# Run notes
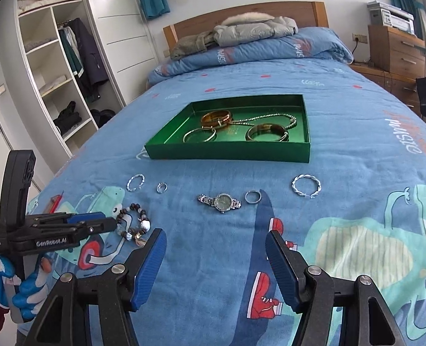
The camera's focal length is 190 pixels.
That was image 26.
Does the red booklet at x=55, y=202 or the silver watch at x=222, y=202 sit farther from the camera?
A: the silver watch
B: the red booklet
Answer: B
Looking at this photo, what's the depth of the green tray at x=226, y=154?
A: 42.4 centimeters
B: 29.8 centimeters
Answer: B
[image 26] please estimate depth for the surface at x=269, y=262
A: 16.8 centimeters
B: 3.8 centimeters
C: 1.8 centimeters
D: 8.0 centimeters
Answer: A
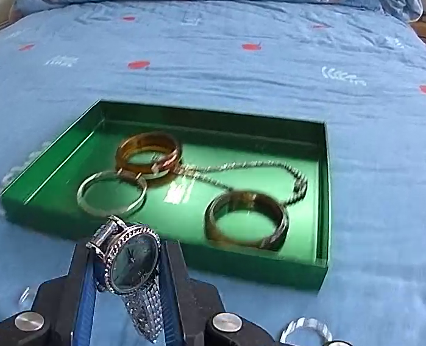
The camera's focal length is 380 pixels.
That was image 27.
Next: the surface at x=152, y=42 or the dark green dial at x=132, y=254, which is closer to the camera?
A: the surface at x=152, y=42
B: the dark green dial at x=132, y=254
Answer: B
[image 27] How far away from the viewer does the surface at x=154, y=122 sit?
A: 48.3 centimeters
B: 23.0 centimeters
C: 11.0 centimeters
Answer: A
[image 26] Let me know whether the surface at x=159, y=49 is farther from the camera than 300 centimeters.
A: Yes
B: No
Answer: B
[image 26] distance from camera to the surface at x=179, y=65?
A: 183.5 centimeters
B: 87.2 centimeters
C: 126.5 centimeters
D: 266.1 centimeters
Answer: C
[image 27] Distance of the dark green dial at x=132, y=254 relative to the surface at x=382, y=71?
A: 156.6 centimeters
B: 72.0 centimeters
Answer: B
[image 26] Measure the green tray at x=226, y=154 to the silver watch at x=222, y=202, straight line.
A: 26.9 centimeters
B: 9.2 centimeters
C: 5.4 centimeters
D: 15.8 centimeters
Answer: B
